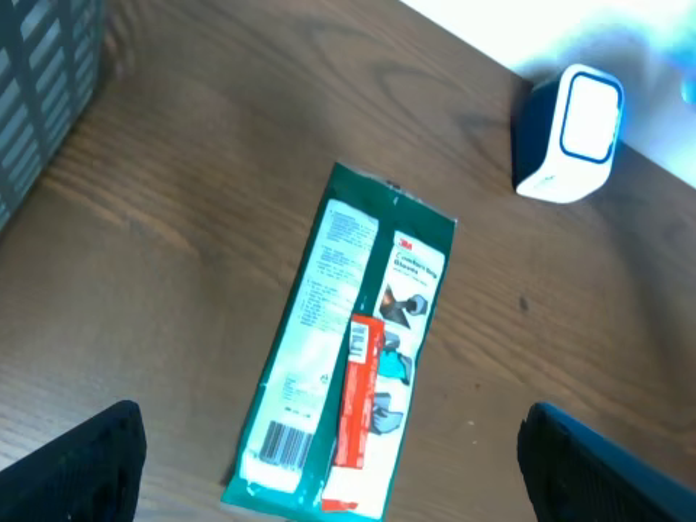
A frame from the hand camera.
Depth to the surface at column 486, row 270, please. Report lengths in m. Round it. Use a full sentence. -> Judging by eye, the surface at column 486, row 270 is 0.49 m from the camera.
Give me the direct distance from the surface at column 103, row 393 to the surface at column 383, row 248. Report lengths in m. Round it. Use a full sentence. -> Measured in 3D, the distance from the surface at column 103, row 393 to the surface at column 383, row 248 is 0.26 m.
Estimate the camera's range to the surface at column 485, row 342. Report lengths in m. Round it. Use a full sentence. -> The surface at column 485, row 342 lies at roughly 0.47 m from the camera.
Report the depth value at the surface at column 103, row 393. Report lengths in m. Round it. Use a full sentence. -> Along the camera's viewing axis, the surface at column 103, row 393 is 0.33 m out.
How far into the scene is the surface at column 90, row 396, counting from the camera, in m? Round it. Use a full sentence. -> The estimated depth of the surface at column 90, row 396 from the camera is 0.33 m.
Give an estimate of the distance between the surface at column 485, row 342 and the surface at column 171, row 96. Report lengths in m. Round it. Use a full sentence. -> The straight-line distance between the surface at column 485, row 342 and the surface at column 171, row 96 is 0.37 m.
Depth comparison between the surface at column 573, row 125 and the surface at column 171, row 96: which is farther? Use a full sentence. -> Measured from the camera, the farther of the surface at column 573, row 125 and the surface at column 171, row 96 is the surface at column 573, row 125.
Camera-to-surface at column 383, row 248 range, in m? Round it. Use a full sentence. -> Seen from the camera, the surface at column 383, row 248 lies at a depth of 0.43 m.
